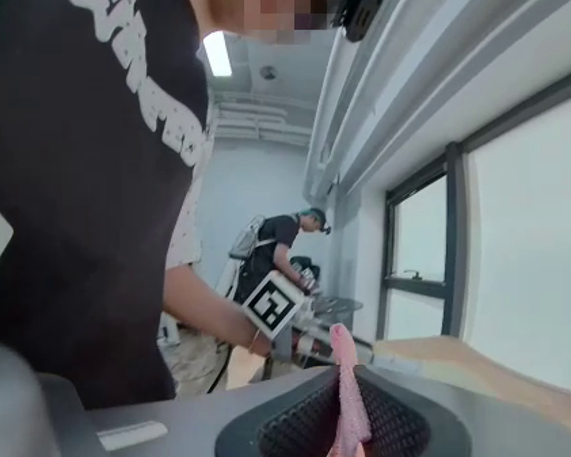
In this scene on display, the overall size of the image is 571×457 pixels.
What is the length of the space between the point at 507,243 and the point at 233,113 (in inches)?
124.13

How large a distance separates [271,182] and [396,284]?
2.139 meters

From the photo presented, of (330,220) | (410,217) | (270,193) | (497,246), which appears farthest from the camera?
(270,193)

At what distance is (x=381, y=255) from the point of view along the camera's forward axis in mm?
1736

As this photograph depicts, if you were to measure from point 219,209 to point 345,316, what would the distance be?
85.39 inches

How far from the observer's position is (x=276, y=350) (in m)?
0.240

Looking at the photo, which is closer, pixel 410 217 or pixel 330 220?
pixel 410 217

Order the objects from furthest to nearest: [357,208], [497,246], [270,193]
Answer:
[270,193] > [357,208] > [497,246]

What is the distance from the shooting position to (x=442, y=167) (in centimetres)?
103.7

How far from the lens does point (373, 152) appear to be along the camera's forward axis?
5.319ft

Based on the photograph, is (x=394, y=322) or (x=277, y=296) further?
(x=394, y=322)

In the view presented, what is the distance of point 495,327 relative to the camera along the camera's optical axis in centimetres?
54.7

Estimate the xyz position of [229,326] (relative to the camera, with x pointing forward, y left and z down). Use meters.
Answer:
(0.284, 0.087, 0.138)

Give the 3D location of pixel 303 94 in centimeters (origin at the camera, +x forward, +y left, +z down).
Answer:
(241.8, -13.8, -167.2)

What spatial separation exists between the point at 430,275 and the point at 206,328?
1366 millimetres

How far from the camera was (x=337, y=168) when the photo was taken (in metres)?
1.978

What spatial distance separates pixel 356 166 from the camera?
1.932 metres

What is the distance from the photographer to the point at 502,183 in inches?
25.15

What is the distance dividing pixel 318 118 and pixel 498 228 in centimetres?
129.0

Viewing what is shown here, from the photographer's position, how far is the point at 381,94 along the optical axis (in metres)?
1.009

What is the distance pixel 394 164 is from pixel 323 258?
1.631 meters

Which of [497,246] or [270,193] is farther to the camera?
[270,193]

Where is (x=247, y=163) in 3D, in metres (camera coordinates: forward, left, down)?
(3.016, 0.554, -0.924)
